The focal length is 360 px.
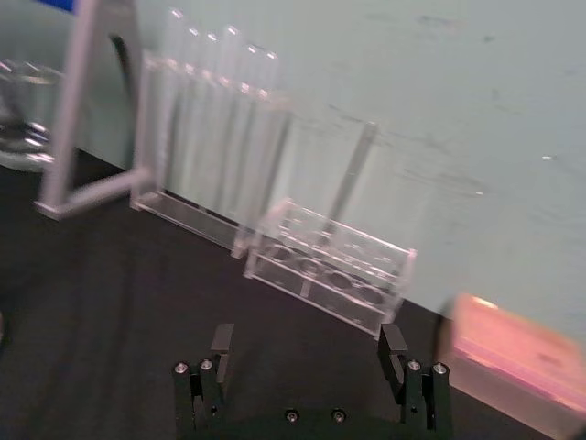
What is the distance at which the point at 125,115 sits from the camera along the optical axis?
0.508 metres

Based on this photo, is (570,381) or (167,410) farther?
(570,381)

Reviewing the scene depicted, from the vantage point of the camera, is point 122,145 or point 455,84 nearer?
point 455,84

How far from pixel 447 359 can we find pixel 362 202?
0.183m

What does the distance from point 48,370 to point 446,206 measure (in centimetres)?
37.7

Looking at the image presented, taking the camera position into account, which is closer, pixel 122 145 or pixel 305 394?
pixel 305 394

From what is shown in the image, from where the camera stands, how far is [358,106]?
38.0 centimetres

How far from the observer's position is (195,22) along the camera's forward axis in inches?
16.58

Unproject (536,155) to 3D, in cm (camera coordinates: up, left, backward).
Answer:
(6.1, -22.9, -33.4)

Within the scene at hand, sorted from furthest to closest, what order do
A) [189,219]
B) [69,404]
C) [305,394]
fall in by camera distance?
[189,219] → [305,394] → [69,404]

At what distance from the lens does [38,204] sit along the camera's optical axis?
390mm

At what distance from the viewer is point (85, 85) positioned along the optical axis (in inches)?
14.32

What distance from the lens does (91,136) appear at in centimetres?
54.7

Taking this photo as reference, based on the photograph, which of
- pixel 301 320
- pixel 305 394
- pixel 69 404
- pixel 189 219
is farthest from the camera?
pixel 189 219

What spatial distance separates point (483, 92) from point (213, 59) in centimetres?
26.5

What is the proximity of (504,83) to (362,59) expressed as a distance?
13.3 centimetres

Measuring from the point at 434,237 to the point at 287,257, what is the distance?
16.8 centimetres

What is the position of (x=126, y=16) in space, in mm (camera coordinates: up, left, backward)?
(213, 172, -374)

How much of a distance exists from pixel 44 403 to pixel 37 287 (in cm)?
11.5

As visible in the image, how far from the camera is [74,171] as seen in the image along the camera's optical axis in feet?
1.626

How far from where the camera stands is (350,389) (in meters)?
0.299

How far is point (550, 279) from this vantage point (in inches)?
14.40

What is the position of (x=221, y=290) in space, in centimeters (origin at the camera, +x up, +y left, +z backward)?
(-7.0, 7.0, -36.3)
